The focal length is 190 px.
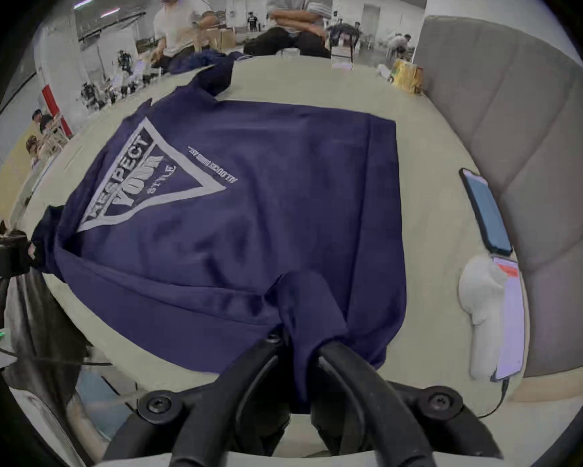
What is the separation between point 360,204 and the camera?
19.0cm

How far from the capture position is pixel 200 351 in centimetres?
12.0

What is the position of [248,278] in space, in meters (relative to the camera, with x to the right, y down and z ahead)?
(-0.036, 0.037, 0.154)

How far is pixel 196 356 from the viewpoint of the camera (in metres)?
0.119

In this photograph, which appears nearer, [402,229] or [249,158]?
[402,229]

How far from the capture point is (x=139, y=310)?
0.135 m

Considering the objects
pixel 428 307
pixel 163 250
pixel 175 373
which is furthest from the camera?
pixel 163 250

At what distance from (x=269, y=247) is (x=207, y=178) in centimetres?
12.6

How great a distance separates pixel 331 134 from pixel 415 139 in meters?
0.173

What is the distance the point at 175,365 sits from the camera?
117mm

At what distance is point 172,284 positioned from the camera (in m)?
0.149

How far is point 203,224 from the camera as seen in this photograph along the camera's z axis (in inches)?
7.01

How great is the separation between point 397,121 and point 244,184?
33.0 centimetres

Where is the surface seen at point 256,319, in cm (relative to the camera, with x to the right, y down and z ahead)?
(-2.7, 6.4, 13.2)

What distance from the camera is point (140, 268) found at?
15.6 centimetres

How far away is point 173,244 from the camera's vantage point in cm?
16.7

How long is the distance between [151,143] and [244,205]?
0.254 metres

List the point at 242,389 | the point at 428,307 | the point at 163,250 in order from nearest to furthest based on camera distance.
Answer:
1. the point at 242,389
2. the point at 428,307
3. the point at 163,250

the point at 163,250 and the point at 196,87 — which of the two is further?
the point at 196,87

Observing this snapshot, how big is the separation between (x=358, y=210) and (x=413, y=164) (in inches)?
5.77

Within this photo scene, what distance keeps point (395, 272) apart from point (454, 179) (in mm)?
222

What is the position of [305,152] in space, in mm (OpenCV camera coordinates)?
(17, -103, 228)
